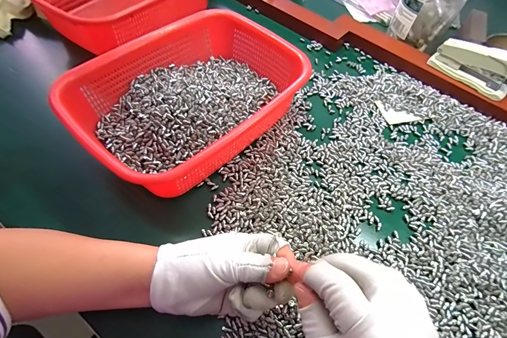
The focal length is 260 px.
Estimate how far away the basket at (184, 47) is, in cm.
35.0
